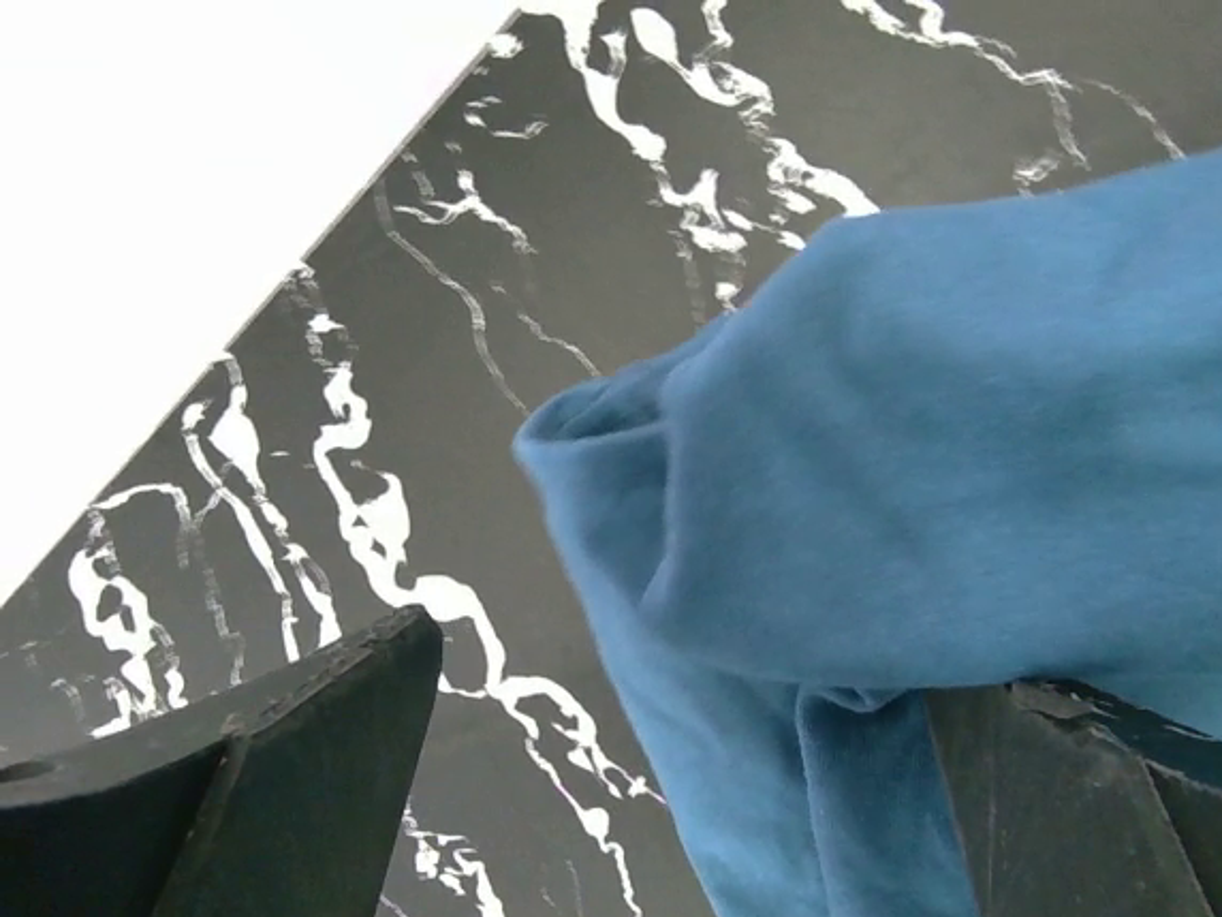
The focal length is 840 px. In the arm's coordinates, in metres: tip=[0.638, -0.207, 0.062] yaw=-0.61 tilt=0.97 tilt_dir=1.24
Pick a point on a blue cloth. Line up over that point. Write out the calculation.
Blue cloth: pixel (1005, 439)
Going straight down, the gripper lands at: (748, 615)
Error right in the image ~ 0.056 m
Error up in the image ~ 0.030 m
Image right, in the arm's axes = (cos(yaw), sin(yaw)) = (cos(-0.61), sin(-0.61)) = (0.820, -0.573)
Image up, in the arm's axes = (-sin(yaw), cos(yaw)) = (0.573, 0.820)
Move = error right * image right + error up * image up = 0.056 * (0.820, -0.573) + 0.030 * (0.573, 0.820) = (0.063, -0.007) m
New position = tip + move = (0.638, -0.207) + (0.063, -0.007) = (0.701, -0.214) m
Distance to move = sqrt(0.063**2 + (-0.007)**2) = 0.063 m
Lined up before moving (within 0.02 m)? 0.063 >= 0.02, so no
